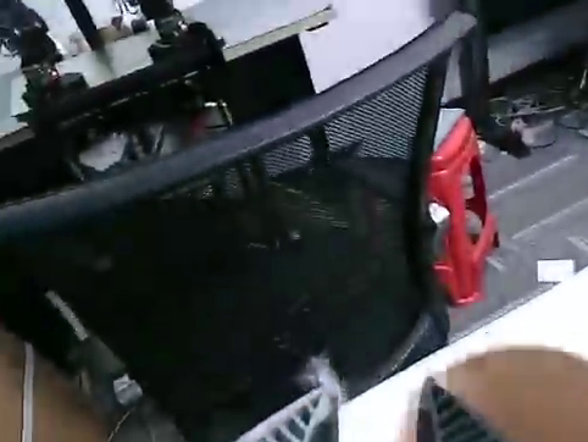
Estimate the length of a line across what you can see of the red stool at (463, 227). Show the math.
Actual size: about 46.7 cm
Endpoints: (455, 123), (470, 303)
Apparent size = sqrt((470 - 455)^2 + (303 - 123)^2) = 181 px
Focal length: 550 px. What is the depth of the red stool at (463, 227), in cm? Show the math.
Distance from the camera = focal length * actual size / apparent size = 550 * 46.7 / 181 = 141.9 cm
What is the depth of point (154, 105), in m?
1.179
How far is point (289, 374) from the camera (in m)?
0.722
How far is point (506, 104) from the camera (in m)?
2.343
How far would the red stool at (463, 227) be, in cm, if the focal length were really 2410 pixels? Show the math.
Distance from the camera = focal length * actual size / apparent size = 2410 * 46.7 / 181 = 621.8 cm
